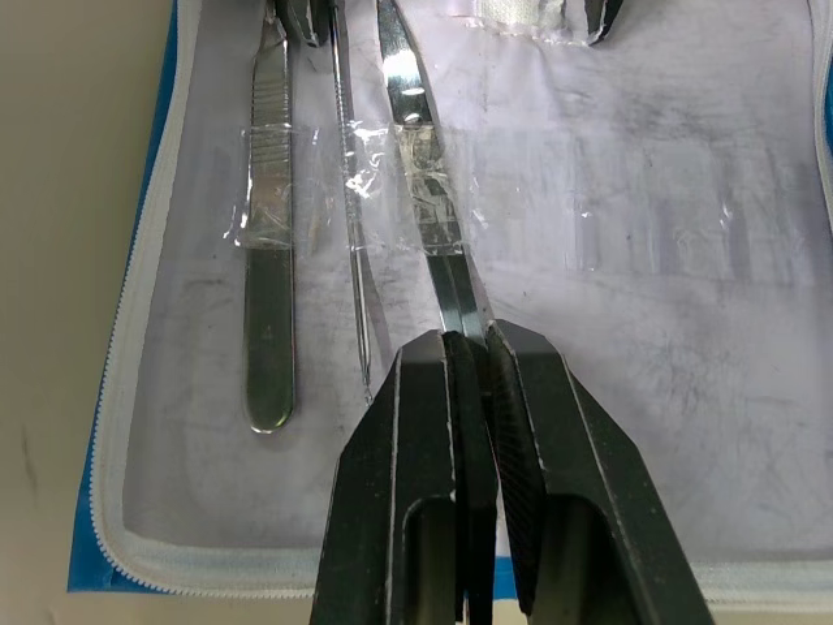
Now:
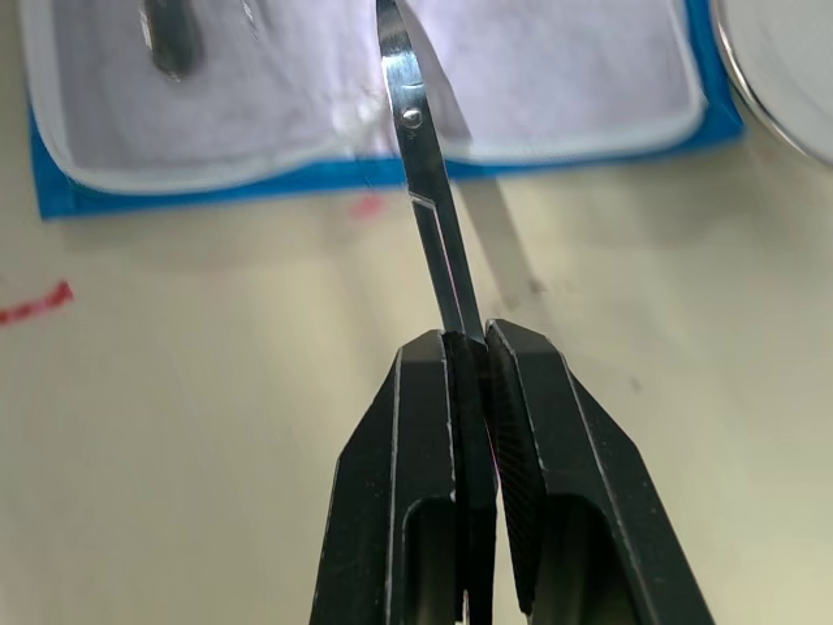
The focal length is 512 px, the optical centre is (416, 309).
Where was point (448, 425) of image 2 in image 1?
on the gripper
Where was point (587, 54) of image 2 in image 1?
[732, 413]
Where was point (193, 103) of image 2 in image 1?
[295, 423]
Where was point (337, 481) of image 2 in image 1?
on the gripper
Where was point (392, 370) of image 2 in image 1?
on the gripper
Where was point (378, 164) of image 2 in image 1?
hidden
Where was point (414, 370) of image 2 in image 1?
on the gripper
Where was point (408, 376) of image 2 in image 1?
on the gripper
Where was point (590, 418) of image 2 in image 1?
on the gripper
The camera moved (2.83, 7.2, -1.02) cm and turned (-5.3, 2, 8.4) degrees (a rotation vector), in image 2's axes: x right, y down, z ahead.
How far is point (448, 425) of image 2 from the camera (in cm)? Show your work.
Same point in image 1: it moves with the camera, so can't triangulate
Estimated depth ≈ 6.5 cm
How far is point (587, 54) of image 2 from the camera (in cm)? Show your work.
Same point in image 1: (732, 413)
Lens distortion: small
Corrected for the turn = (732, 413) rotated by (5.3, -2, -8.4) degrees = (713, 319)
Parallax in y = 319 − 54 = 265 px
Pixels from centre = 319 − 309 = 10 px
Depth = (focal length × move down − pixels from centre × move ahead) / parallax = (512 × 7.2 − 10 × (-1.02)) / 265 = (3686.4 − (-10.2)) / 265 = 3696.6 / 265 = 13.9 cm
